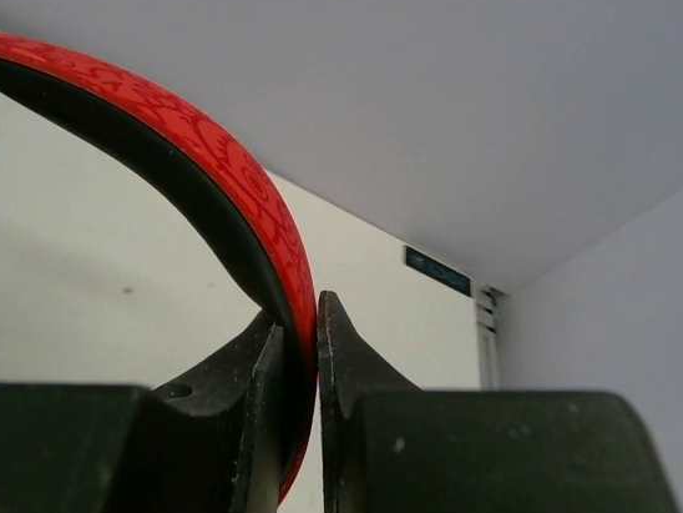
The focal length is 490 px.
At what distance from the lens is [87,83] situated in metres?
0.096

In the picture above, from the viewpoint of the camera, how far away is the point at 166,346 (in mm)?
400

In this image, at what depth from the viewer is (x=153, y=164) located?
0.331ft

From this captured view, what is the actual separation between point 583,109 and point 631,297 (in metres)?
0.205

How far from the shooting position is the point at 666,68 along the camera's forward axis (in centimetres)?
44.2

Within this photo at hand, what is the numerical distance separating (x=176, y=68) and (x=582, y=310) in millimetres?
526

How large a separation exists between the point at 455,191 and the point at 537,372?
0.777 feet

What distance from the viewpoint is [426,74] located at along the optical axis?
1.554ft

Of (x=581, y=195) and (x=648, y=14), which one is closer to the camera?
(x=648, y=14)

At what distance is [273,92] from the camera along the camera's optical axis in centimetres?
50.8

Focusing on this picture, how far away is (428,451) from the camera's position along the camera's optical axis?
0.122ft

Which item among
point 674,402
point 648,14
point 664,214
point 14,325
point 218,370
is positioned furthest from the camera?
point 664,214

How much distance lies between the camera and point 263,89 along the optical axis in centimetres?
50.6

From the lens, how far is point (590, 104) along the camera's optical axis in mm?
475

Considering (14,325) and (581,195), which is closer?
(14,325)

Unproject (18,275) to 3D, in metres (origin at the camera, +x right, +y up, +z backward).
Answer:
(-0.251, -0.015, -0.369)

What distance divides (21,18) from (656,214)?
70.5cm

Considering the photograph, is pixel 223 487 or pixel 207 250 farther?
pixel 207 250

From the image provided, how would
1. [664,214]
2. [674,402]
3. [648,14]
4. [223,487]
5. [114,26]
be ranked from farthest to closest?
[664,214], [114,26], [674,402], [648,14], [223,487]

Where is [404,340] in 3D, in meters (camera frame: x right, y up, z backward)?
(0.069, -0.092, -0.541)

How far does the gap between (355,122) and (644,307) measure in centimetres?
35.5

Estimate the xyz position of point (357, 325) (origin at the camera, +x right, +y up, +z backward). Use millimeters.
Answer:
(16, -72, -517)

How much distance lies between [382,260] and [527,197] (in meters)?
0.183
